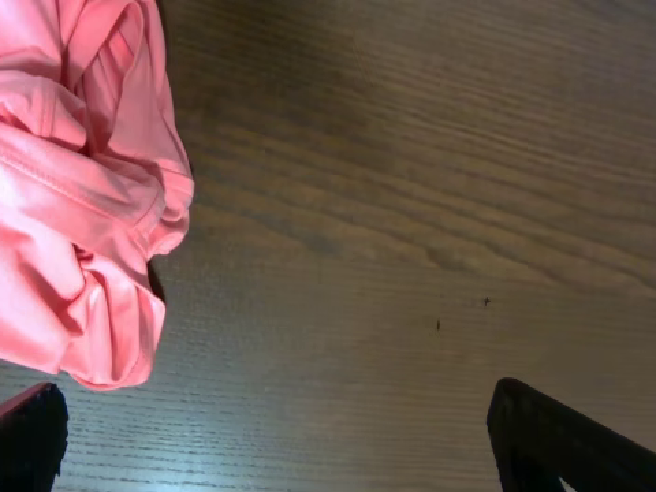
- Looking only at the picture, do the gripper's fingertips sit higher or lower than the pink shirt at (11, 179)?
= lower
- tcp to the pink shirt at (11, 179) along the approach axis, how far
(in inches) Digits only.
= 4.0
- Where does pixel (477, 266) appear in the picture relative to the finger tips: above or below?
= above
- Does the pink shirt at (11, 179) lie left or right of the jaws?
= left
